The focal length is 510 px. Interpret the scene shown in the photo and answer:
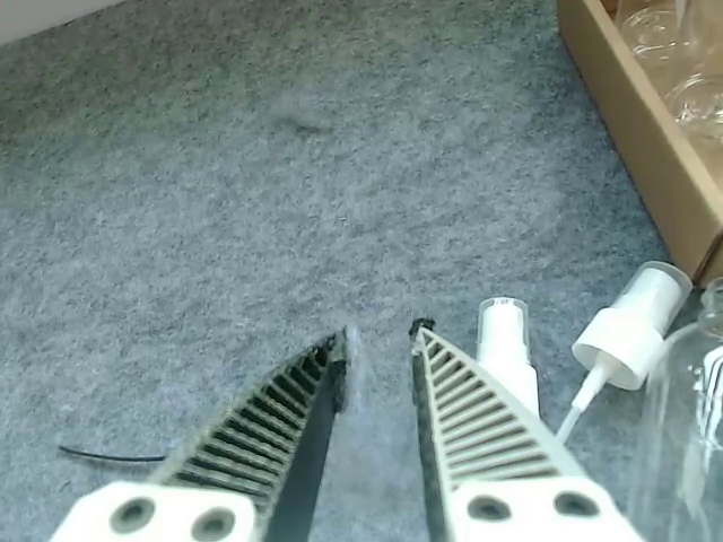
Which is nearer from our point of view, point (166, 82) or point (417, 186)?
point (417, 186)

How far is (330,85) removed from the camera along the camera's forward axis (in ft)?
0.94

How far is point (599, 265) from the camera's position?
0.638ft

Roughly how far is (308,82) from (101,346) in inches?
7.03

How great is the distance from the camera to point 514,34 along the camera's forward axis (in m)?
0.26

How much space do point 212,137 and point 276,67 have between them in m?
0.06

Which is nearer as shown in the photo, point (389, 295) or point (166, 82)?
point (389, 295)

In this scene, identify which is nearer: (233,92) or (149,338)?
(149,338)

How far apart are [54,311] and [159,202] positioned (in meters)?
0.08

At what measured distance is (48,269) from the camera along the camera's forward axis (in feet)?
0.93

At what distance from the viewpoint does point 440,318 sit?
203 mm

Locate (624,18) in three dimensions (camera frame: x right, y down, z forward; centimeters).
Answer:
(12.3, -11.8, 23.8)

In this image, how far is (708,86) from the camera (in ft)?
0.70

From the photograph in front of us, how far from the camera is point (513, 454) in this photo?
88mm

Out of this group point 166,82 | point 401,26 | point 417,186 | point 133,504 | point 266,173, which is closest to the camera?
point 133,504

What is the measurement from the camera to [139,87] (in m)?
0.34

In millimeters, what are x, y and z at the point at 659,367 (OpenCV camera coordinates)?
(100, 33, 173)

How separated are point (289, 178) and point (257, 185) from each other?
0.74 inches

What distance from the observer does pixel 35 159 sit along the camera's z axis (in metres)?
0.34

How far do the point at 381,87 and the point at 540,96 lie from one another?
82 millimetres

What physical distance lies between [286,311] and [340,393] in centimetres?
10.3

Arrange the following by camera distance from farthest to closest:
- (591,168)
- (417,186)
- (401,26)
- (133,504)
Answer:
1. (401,26)
2. (417,186)
3. (591,168)
4. (133,504)

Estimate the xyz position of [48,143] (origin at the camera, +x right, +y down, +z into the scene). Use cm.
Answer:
(-20.9, -8.5, 34.0)
